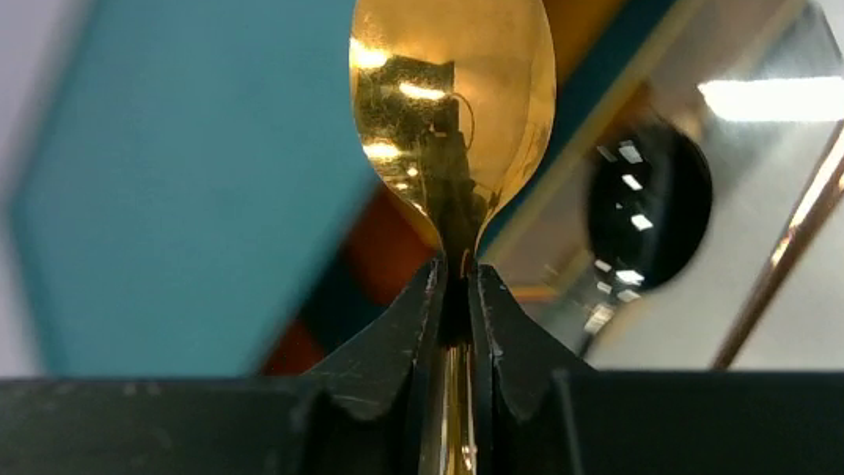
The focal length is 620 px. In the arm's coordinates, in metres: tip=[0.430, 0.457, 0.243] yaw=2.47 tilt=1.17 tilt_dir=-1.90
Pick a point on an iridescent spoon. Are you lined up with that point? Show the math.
Iridescent spoon: at (453, 74)
Where the gripper would land if it went straight down: (734, 296)
Gap right in the picture ≈ 0.021 m, after correcting for the viewing angle (in raw pixels, the point is left of the landing spot)
Gap up in the picture ≈ 0.037 m
Picture right, in the arm's axes = (cos(yaw), sin(yaw)) = (cos(2.47), sin(2.47)) = (-0.783, 0.622)
Picture up, in the arm's axes = (-sin(yaw), cos(yaw)) = (-0.622, -0.783)
Move = gap right × picture right + gap up × picture up = 0.021 × (-0.783, 0.622) + 0.037 × (-0.622, -0.783) = (-0.039, -0.016) m
Goal = tip + move = (0.430, 0.457) + (-0.039, -0.016) = (0.391, 0.441) m
Length of the move = √((-0.039)² + (-0.016)²) = 0.042 m
Lined up (within 0.02 m)? 0.042 ≥ 0.02, so no
